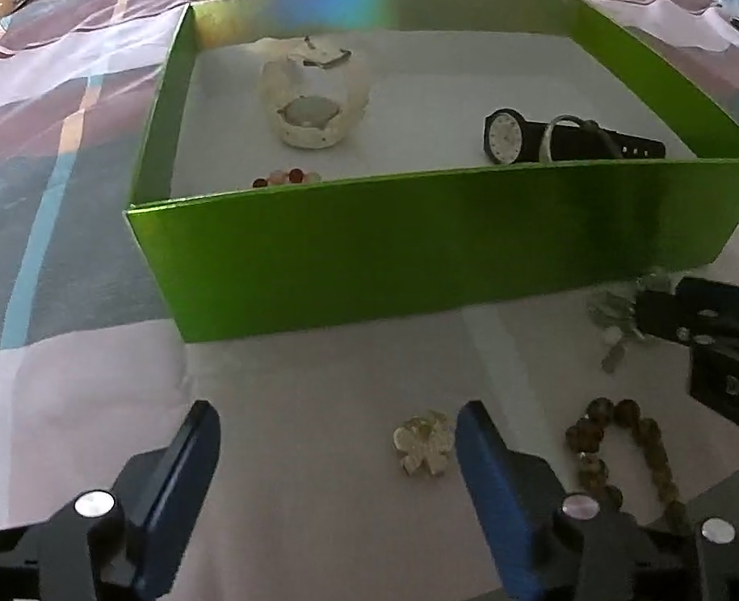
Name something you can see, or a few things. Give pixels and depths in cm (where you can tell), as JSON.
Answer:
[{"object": "black watch", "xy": [505, 138], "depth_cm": 25.3}, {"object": "cream watch", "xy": [316, 110], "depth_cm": 25.1}, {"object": "brown bead bracelet", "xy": [618, 450]}, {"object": "green box", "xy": [417, 245], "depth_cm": 16.8}, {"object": "gold brooch", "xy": [423, 443], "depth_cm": 15.9}]

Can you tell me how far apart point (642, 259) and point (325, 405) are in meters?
0.156

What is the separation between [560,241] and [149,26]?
445 millimetres

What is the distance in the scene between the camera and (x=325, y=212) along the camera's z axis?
148mm

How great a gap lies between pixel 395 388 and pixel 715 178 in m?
0.162

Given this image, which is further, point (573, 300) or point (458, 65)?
point (458, 65)

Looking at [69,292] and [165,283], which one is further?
[69,292]

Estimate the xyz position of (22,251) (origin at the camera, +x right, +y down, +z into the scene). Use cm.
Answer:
(-18.5, -2.5, 21.7)

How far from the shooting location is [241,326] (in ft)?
0.609

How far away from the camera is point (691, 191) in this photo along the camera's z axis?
6.83 inches

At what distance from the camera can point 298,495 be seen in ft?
0.512

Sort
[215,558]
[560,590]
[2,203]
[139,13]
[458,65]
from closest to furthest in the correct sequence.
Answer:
[560,590] < [215,558] < [2,203] < [458,65] < [139,13]

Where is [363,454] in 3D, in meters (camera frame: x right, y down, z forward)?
(-0.002, 0.053, 0.166)

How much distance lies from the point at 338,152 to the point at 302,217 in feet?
0.435

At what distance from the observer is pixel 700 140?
21.7cm

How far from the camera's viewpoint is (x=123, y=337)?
190 millimetres

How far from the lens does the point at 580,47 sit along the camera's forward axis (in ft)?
0.998

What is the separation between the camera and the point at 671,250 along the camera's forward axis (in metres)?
0.205
